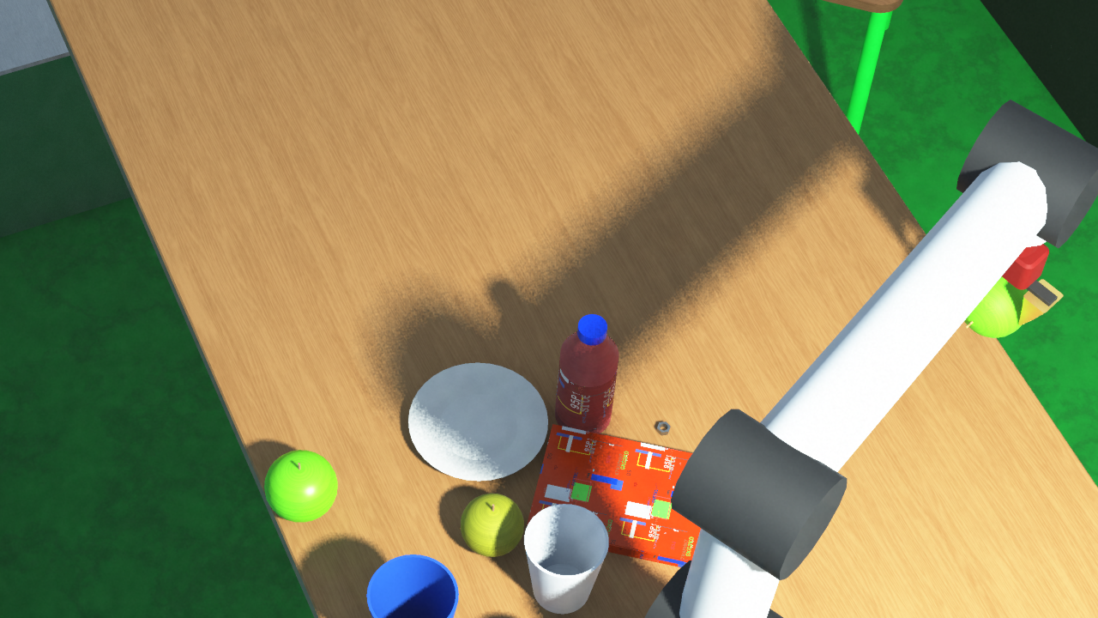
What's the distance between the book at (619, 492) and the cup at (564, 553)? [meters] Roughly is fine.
0.1 meters.

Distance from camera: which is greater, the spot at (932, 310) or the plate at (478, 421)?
The plate at (478, 421).

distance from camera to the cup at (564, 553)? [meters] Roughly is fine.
2.3 meters.

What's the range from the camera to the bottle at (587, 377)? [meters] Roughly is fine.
2.3 meters.

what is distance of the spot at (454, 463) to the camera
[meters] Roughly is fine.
2.3 meters.

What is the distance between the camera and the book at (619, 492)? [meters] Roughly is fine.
2.3 meters.

